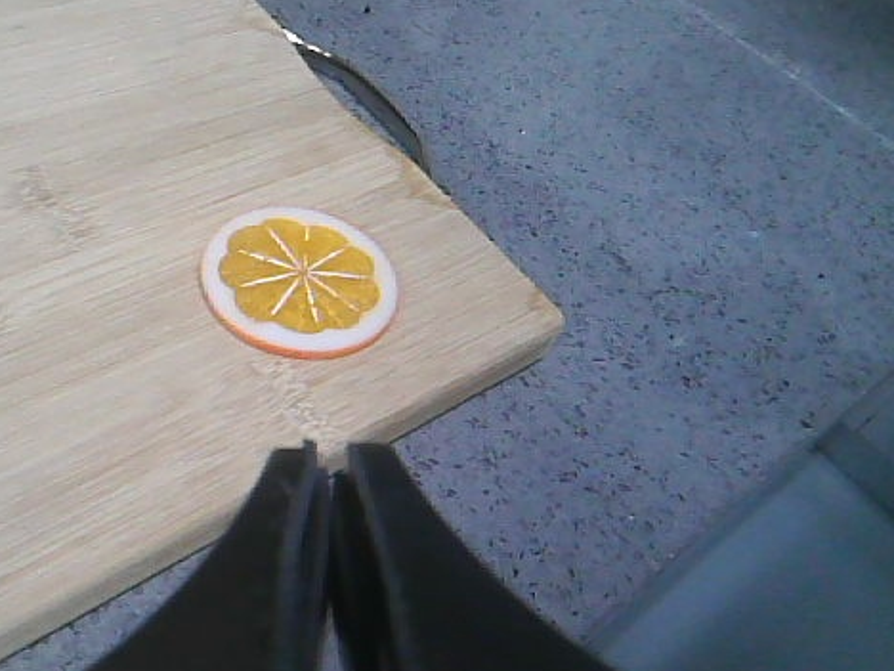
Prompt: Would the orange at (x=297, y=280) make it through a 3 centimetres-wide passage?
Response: no

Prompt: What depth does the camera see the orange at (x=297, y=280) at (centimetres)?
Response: It's 27.3 centimetres away.

